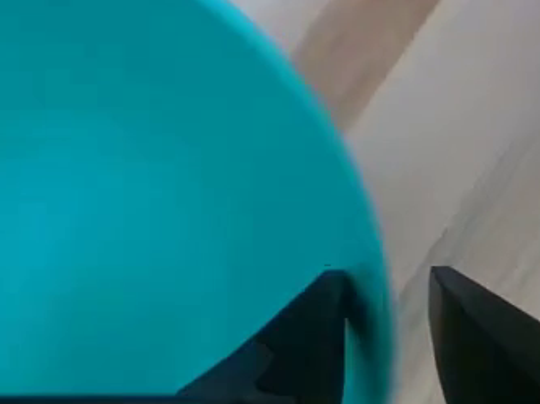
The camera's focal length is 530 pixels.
[request] How far is the teal bowl at column 88, row 193 in front of your fingers, counting only the direction they point, in centimeters? Just the number.
[reply] 3.9
[request] Sideways move to line up with the teal bowl at column 88, row 193, please. [centimeters] Just the number. Count right as positive.
[reply] -7.8
